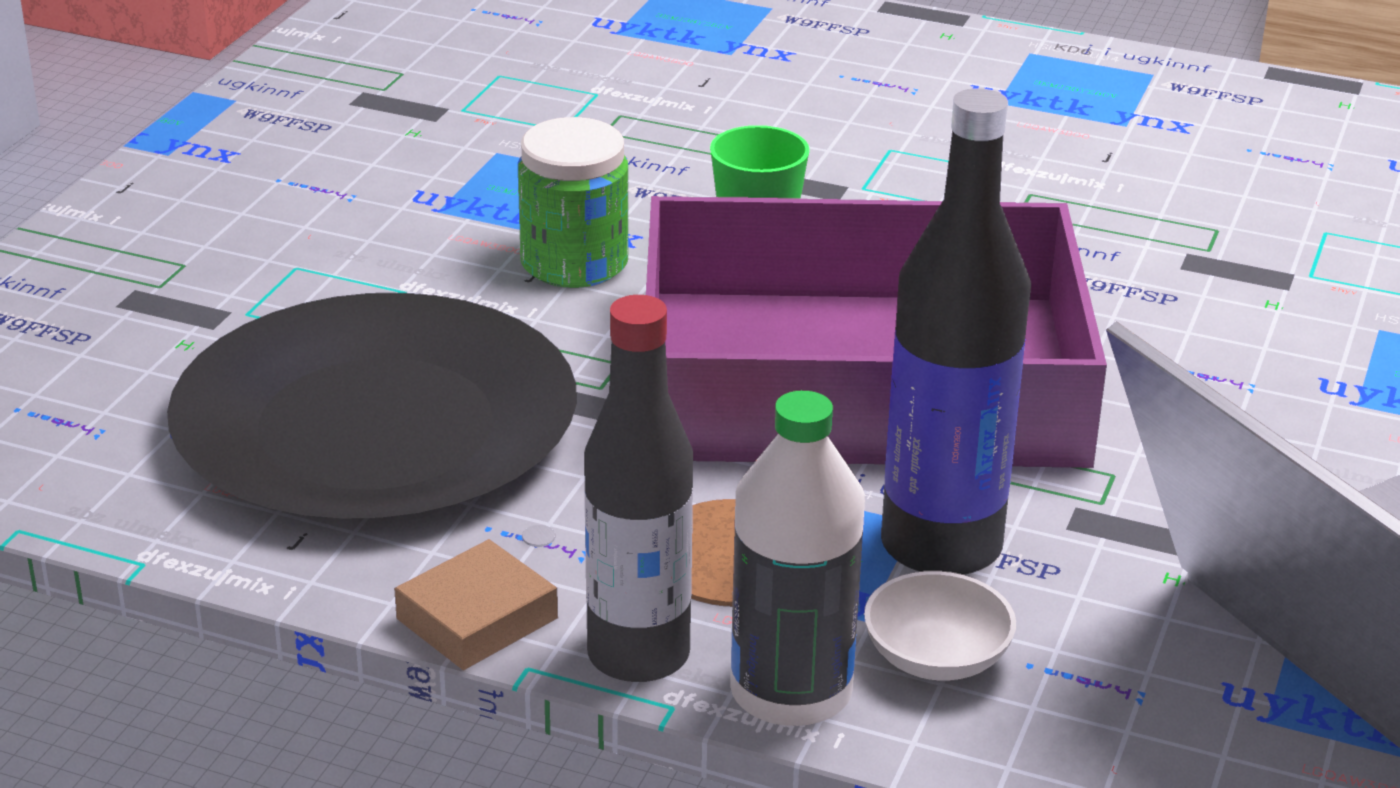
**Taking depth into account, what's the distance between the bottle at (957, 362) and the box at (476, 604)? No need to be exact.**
1 foot.

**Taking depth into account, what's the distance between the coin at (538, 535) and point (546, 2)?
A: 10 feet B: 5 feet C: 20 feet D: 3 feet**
D

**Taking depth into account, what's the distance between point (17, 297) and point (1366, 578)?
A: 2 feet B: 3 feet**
B

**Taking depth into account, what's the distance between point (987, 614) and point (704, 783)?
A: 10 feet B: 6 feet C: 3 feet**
C

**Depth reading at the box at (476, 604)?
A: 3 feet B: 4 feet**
B

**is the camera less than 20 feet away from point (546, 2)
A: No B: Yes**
B

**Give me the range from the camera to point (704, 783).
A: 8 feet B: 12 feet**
A

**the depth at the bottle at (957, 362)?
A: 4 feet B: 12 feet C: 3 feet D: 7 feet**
A

